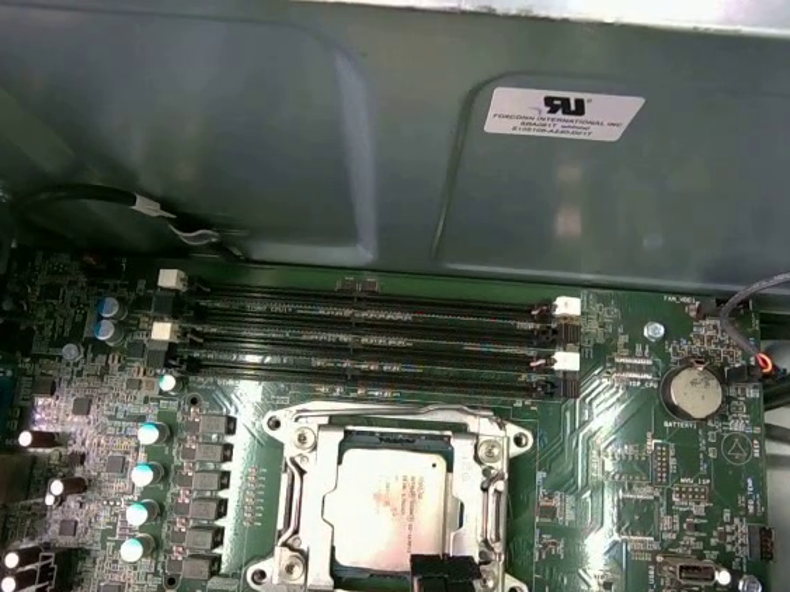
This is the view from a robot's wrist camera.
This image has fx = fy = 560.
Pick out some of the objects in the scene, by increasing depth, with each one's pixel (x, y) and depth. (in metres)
1. cylindrical capacitor: [23, 557], 0.193 m
2. cylindrical capacitor: [59, 487], 0.195 m
3. cylindrical capacitor: [138, 547], 0.195 m
4. cylindrical capacitor: [138, 514], 0.198 m
5. cylindrical capacitor: [32, 438], 0.199 m
6. cylindrical capacitor: [143, 474], 0.200 m
7. black cable: [194, 233], 0.200 m
8. cylindrical capacitor: [148, 432], 0.203 m
9. cylindrical capacitor: [170, 383], 0.206 m
10. cylindrical capacitor: [107, 331], 0.208 m
11. cylindrical capacitor: [112, 307], 0.210 m

